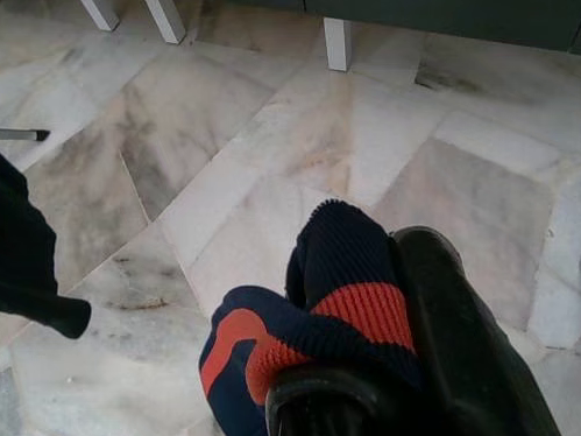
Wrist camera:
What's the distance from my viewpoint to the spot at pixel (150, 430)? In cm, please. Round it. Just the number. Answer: 71
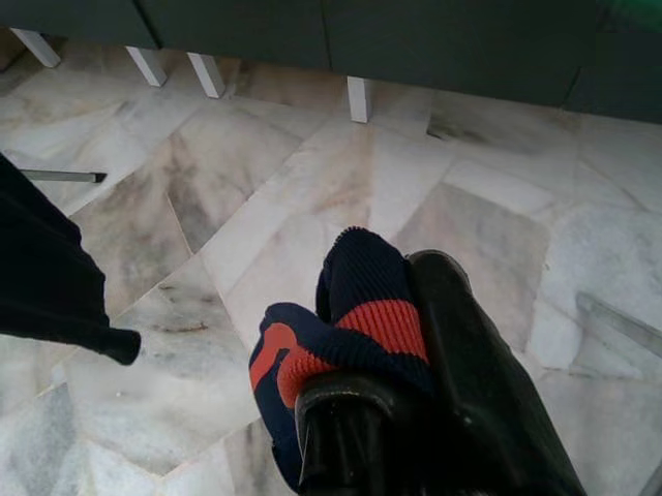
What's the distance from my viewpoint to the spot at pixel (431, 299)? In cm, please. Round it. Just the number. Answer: 7
